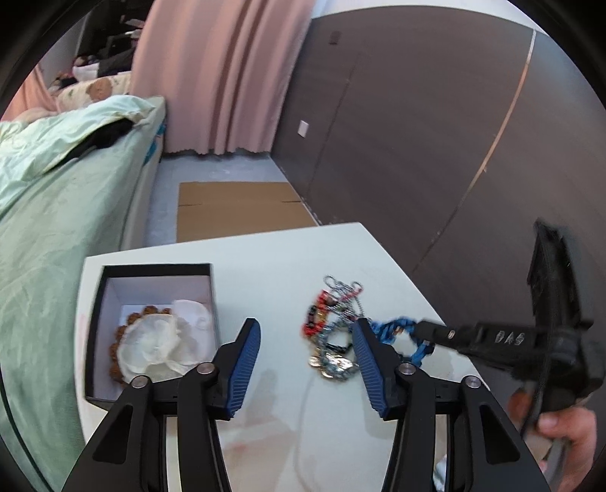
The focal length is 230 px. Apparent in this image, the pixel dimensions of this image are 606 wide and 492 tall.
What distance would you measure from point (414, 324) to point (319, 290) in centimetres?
12.2

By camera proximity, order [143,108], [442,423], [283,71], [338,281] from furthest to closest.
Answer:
[283,71] → [143,108] → [338,281] → [442,423]

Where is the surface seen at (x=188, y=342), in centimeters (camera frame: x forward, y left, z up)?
(15.8, 9.1, -6.2)

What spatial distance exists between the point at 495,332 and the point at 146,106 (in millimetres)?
933

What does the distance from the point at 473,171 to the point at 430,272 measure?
13.08 inches

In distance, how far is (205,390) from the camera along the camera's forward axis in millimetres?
63

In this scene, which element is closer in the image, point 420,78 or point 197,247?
point 197,247

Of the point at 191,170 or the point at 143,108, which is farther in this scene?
the point at 191,170

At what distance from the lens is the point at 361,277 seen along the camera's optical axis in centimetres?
31.2

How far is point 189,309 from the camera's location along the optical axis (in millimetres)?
184

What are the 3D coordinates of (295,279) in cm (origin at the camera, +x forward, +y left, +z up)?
(28.0, 1.1, -1.9)

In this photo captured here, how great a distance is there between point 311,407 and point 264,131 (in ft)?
5.431

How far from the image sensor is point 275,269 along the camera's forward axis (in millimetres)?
282

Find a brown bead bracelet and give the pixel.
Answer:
(119, 335)

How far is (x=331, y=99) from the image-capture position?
3.078 feet

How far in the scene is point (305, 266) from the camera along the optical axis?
29.9 cm

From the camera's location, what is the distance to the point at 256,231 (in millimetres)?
1008

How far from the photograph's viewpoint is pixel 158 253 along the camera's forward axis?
242mm
